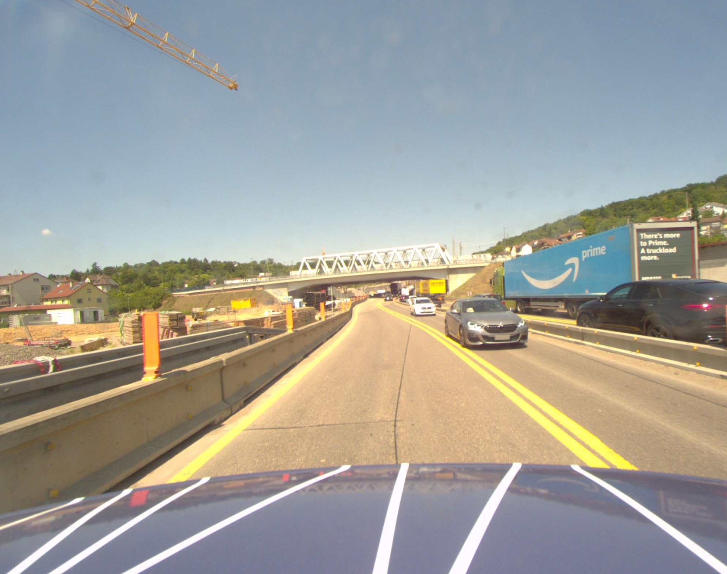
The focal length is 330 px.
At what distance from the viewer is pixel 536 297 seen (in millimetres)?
19580

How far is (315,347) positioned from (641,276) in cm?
1207

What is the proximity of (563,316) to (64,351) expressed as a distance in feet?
102

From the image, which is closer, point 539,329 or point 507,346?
point 507,346

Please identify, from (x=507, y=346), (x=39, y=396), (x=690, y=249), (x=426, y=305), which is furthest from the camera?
(x=426, y=305)

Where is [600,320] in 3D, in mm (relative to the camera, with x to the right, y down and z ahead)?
(6904, 957, 8772)

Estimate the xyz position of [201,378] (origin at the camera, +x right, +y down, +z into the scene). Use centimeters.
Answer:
(-199, 117, 446)

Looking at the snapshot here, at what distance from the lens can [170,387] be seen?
4.01m

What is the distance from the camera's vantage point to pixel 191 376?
5.31 meters

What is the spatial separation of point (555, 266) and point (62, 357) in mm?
28303

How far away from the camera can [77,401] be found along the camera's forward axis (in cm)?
365

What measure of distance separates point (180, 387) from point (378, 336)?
10.9 m

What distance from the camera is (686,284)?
10763 millimetres

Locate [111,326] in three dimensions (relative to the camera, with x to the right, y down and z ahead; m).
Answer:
(-33.03, 5.46, 49.03)

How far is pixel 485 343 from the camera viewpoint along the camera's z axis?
979cm

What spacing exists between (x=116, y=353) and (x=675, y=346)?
22.9 m

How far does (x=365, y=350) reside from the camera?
10837 mm

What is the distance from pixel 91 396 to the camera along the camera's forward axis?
150 inches

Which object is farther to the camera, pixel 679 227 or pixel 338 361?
pixel 679 227

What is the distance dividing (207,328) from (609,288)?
21.6 m

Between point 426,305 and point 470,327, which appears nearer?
point 470,327

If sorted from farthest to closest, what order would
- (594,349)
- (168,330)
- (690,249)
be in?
(168,330)
(690,249)
(594,349)

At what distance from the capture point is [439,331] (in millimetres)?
14615
